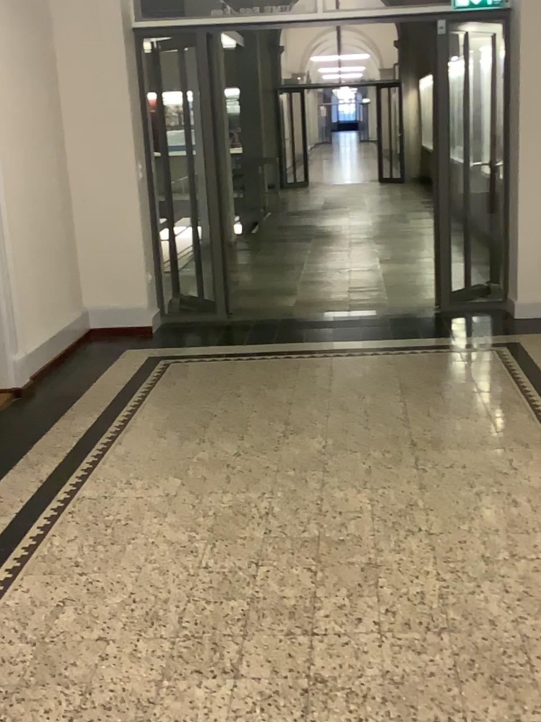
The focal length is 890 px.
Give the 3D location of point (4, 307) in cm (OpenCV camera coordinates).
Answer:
(-146, -30, 498)

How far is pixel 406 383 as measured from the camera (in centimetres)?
486

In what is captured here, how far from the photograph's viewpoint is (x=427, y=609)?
2709 millimetres

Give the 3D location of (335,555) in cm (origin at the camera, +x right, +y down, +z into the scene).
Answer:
(22, 66, 308)

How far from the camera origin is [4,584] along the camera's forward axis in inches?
119

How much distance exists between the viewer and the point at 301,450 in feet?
13.2

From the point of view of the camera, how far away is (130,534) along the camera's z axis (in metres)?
3.33

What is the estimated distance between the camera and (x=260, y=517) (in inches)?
134

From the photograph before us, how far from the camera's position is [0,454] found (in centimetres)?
421

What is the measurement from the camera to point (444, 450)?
3915 mm

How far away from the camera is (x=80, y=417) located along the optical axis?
463 cm

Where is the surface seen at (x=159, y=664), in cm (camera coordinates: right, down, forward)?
(-31, 84, 255)
